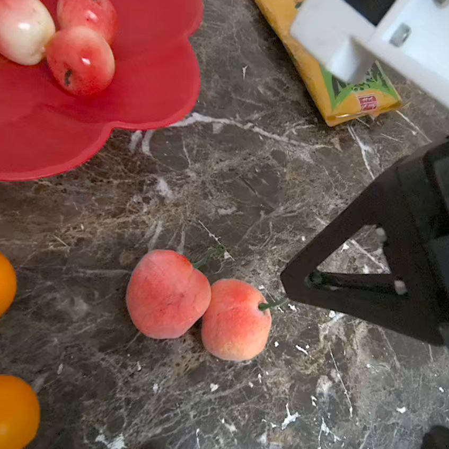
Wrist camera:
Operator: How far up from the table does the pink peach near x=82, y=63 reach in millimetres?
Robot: It stands 36 millimetres high.
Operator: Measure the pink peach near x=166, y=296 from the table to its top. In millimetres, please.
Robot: Its top is 38 millimetres up.
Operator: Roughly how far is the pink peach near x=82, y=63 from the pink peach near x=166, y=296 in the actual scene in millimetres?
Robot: It comes to 134 millimetres.
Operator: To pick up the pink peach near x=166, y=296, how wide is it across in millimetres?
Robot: Looks like 38 millimetres.
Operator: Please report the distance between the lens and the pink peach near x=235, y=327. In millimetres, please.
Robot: Roughly 185 millimetres from the viewpoint.
